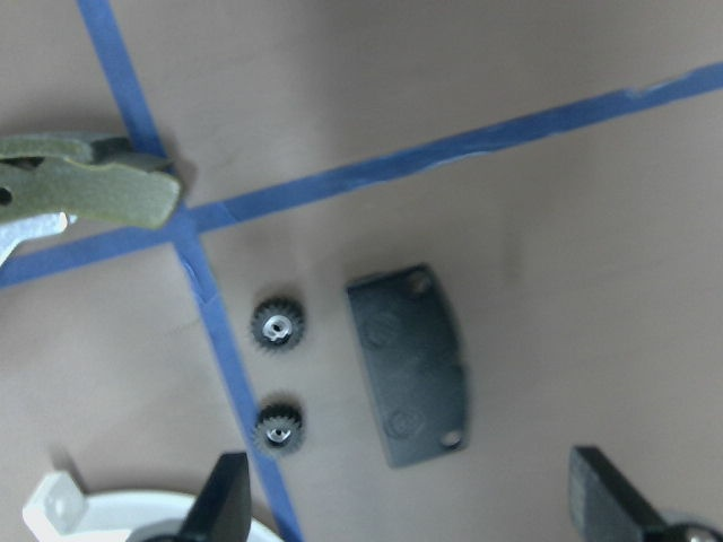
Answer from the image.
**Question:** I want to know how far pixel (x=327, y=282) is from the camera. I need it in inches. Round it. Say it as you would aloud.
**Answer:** Nine inches.

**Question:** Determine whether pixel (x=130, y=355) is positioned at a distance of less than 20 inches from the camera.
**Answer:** Yep.

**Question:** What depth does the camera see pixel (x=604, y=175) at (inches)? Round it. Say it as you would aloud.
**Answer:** Nine inches.

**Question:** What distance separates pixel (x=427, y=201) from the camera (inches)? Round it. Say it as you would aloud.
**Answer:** Nine inches.

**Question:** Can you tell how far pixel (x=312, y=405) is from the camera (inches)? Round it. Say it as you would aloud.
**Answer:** Ten inches.

